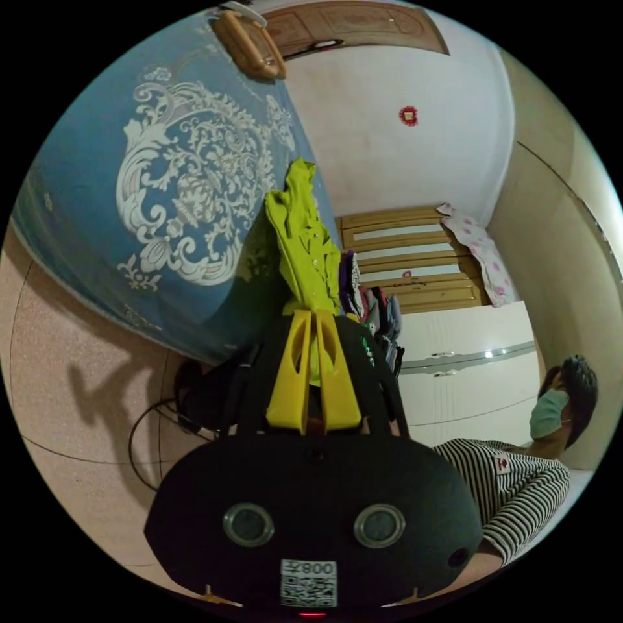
At what distance from the camera does pixel (355, 193) appear? Answer in mm. -> 2625 millimeters
Let me know how far beyond pixel (211, 280) pixel (334, 180) sits along the viewing direction. Answer in mm. -> 2162 millimeters
Farther one, pixel (189, 276) or pixel (236, 320)? -> Pixel (236, 320)
What distance separates pixel (360, 258) from the camera? Answer in mm. -> 2712 millimeters
depth of pixel (268, 228)
Answer in mm. -> 408 millimeters
So how far is pixel (236, 320) from pixel (355, 193)? Answer in mm. -> 3218 millimeters
